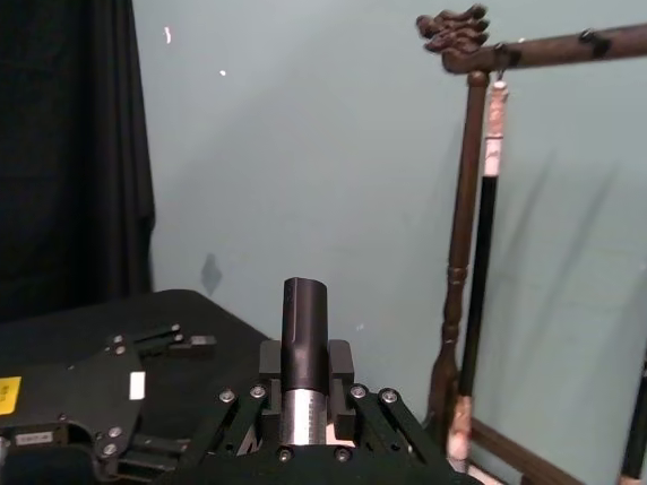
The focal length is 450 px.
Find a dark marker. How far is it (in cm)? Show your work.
Position in the image: (305, 365)
Endpoints: (280, 361), (328, 362)
Size in the image = sqrt((328 - 280)**2 + (362 - 361)**2) = 48 px
True size ~ 1.7 cm
Depth = focal length * true size / size in the image = 450 * 1.7 / 48 = 15.9 cm
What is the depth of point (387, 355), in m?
0.47
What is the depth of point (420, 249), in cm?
44.1
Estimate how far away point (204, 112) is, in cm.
71.9
